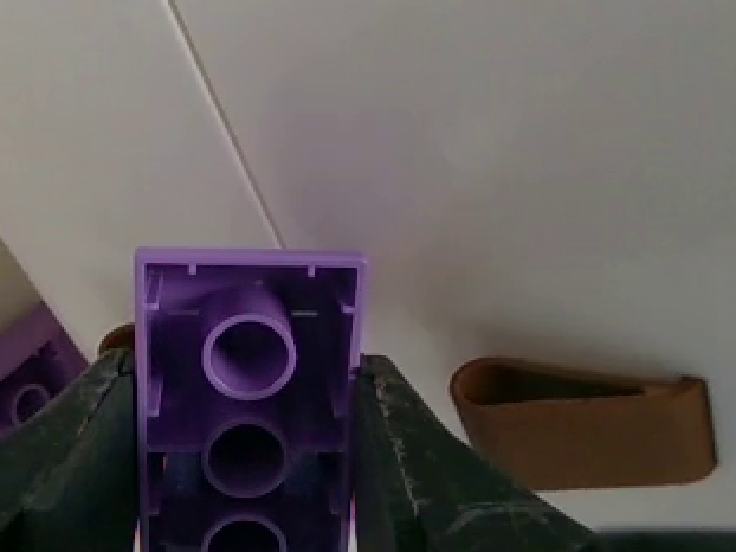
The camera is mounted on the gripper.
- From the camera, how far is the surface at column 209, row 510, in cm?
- About 13.8 cm.
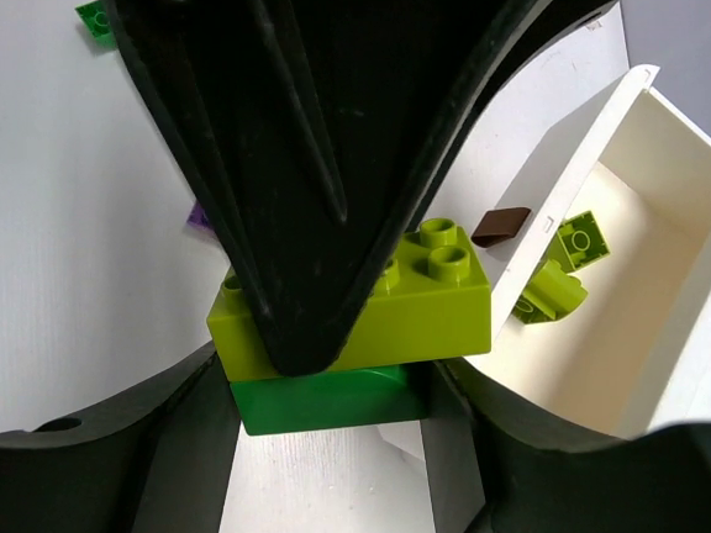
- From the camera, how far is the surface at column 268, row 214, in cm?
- About 9.0 cm.
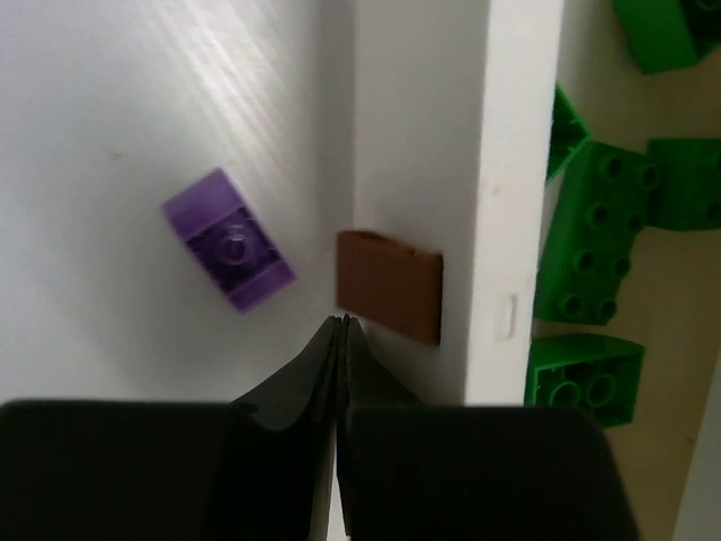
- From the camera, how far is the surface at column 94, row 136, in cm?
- About 18.0 cm.
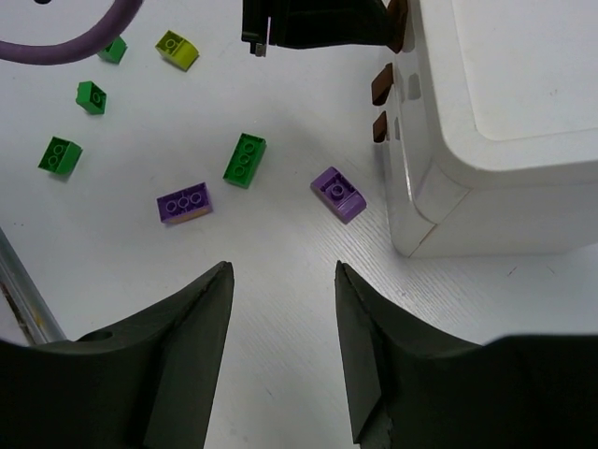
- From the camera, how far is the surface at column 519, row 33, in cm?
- About 18.5 cm.
